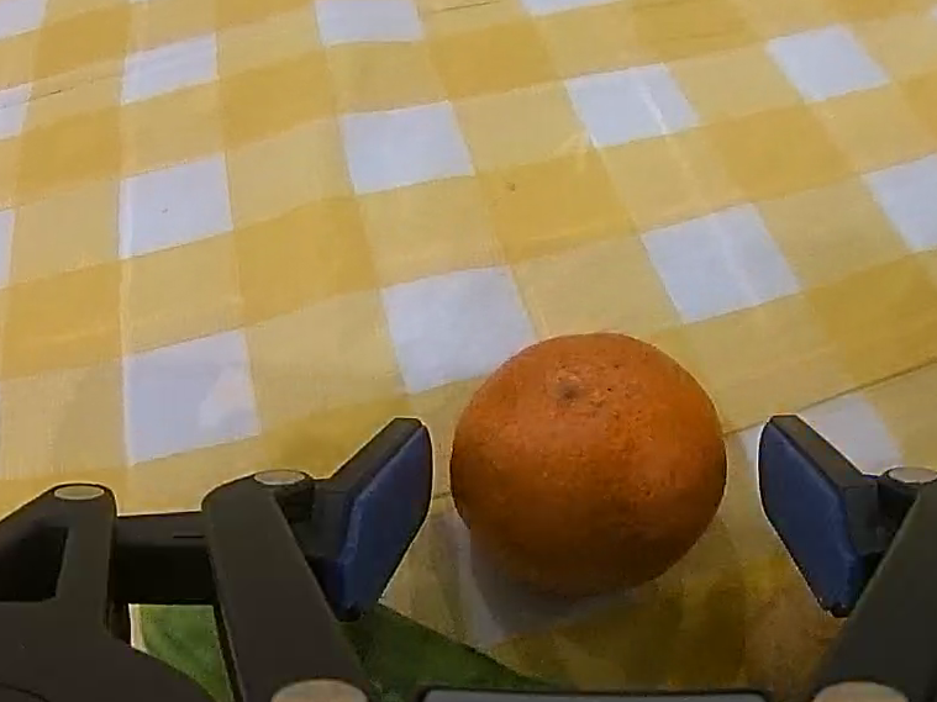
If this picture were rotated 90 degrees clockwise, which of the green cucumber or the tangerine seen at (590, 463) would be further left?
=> The green cucumber.
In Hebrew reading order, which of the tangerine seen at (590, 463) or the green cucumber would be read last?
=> The green cucumber.
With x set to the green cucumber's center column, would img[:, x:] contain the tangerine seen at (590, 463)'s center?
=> Yes.
